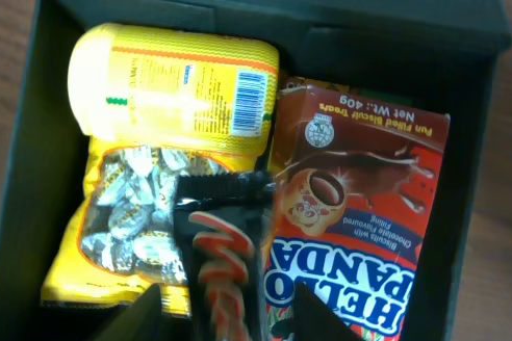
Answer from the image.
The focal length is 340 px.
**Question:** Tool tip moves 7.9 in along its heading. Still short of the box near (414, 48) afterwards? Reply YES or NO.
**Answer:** NO

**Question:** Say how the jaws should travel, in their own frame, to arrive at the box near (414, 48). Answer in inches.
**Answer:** right by 3.2 in, up by 2.6 in, forward by 3.2 in

